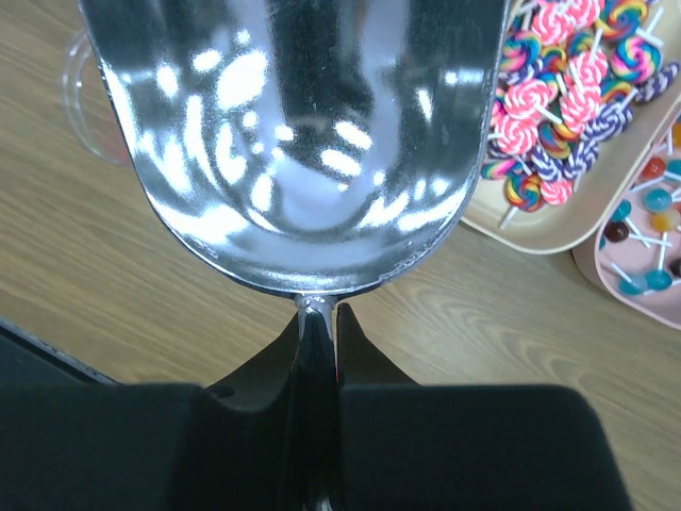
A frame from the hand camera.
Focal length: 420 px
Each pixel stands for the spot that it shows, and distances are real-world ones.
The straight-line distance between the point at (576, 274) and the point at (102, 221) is 0.35m.
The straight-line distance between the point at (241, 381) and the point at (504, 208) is 0.24m.
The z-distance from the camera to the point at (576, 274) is 0.28m.
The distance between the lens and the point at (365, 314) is 0.31m.
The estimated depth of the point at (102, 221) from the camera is 0.31m.
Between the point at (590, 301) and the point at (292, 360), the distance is 0.27m.
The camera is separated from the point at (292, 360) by 0.09m.
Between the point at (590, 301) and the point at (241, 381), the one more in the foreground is the point at (241, 381).
